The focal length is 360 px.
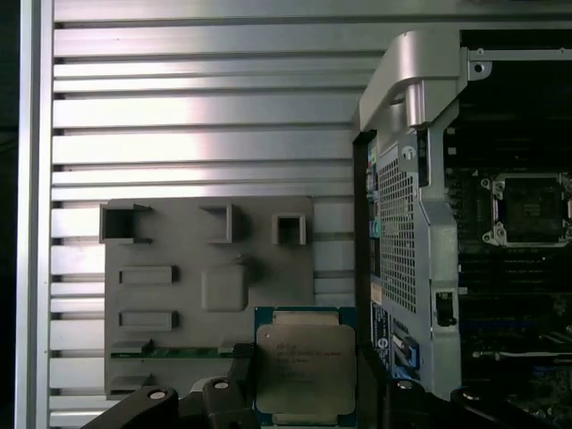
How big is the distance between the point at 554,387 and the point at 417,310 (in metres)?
0.242

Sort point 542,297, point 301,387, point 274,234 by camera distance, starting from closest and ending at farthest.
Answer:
1. point 301,387
2. point 274,234
3. point 542,297

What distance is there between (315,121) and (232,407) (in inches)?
13.02

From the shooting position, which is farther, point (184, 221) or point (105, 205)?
point (184, 221)

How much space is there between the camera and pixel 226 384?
110 millimetres

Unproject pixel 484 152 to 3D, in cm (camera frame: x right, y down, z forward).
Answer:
(20.4, -6.7, 35.8)

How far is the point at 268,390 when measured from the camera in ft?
0.491

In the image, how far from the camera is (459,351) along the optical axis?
0.204 meters

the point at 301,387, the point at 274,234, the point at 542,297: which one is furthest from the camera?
the point at 542,297

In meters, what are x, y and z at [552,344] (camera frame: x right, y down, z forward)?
(0.227, 0.107, 0.297)

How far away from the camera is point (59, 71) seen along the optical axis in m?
0.388

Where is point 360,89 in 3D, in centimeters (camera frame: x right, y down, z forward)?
(8.3, -14.0, 38.6)

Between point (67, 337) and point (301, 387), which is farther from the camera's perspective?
point (67, 337)

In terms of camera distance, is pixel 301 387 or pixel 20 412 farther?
pixel 20 412

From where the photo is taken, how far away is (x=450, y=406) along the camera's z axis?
0.349 feet

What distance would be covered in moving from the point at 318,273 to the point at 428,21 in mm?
303

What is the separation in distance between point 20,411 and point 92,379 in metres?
0.083

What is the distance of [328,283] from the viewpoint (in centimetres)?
37.7

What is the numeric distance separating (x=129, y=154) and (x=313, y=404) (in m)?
0.331

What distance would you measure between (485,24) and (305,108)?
0.224 m

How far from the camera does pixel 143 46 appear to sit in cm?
38.9

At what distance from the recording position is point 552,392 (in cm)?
34.7

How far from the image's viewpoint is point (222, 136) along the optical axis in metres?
0.384
